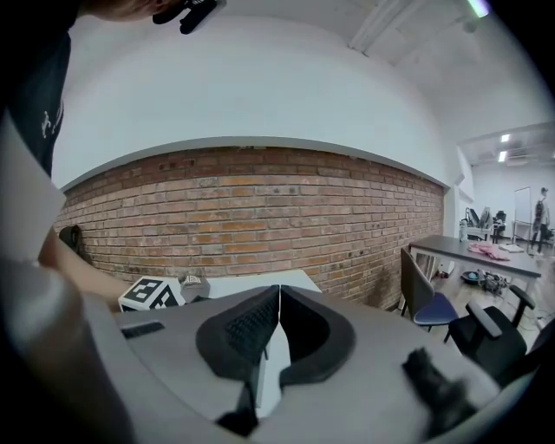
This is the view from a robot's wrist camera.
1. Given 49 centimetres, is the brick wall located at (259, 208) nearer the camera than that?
No
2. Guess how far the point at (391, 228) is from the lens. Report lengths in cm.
About 90 centimetres
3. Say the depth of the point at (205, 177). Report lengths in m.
About 0.61 metres
